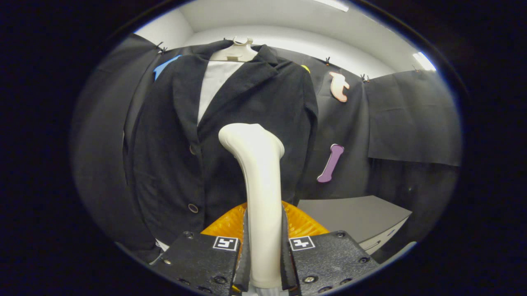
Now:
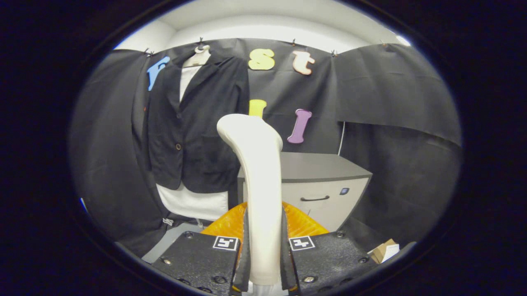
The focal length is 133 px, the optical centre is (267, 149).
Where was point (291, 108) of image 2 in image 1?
[325, 142]
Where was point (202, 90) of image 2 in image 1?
[249, 103]
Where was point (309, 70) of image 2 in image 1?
[345, 97]
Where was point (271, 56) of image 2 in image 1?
hidden
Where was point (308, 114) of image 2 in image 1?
[341, 150]
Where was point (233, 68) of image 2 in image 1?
[298, 79]
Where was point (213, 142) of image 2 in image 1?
hidden
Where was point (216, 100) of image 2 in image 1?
[277, 129]
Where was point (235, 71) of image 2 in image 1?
[300, 85]
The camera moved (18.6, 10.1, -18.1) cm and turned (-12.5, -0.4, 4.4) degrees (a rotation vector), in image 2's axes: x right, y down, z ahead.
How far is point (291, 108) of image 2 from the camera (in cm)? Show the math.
Match in image 1: (325, 142)
Lens distortion: too large to triangulate
Estimated depth ≈ 92.2 cm
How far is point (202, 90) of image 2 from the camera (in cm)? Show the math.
Match in image 1: (249, 103)
Lens distortion: too large to triangulate
Estimated depth ≈ 37.8 cm
